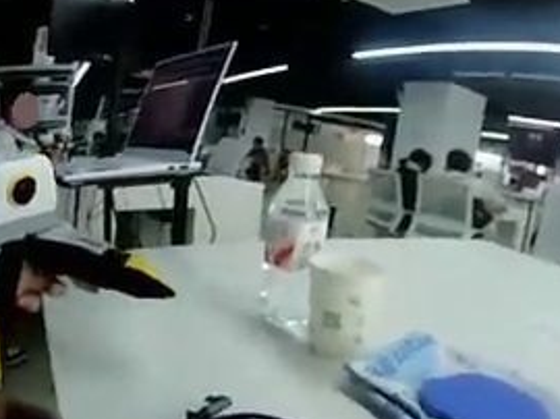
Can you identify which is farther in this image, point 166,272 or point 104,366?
point 166,272

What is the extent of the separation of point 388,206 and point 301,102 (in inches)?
98.67

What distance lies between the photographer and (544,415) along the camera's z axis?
0.828ft

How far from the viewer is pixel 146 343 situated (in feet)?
1.265

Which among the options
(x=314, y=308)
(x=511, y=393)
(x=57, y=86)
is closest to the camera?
(x=511, y=393)

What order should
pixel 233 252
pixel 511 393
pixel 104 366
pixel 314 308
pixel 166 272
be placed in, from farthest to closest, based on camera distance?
pixel 233 252 > pixel 166 272 > pixel 314 308 > pixel 104 366 > pixel 511 393

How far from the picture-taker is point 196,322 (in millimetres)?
443

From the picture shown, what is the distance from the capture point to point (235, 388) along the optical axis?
317mm

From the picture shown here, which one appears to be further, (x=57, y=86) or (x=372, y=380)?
(x=57, y=86)

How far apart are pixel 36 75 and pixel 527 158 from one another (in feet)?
17.130

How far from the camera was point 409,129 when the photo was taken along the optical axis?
5220 mm

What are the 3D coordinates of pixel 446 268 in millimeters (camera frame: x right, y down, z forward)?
(318, 107, 794)

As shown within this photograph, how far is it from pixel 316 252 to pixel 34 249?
267 mm

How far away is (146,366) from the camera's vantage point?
0.344m

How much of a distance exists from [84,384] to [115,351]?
0.203ft

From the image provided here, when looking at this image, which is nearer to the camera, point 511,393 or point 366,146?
point 511,393

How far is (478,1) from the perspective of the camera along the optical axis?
3462 mm

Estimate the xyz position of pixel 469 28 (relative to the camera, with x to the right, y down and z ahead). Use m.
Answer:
(1.828, -2.022, 4.055)

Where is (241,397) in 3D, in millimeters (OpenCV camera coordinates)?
(-32, 137, 306)

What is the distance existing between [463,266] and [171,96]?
28.29 inches

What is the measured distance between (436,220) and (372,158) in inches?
96.89

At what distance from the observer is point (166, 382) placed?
31.8 cm

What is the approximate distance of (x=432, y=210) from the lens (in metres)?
3.079
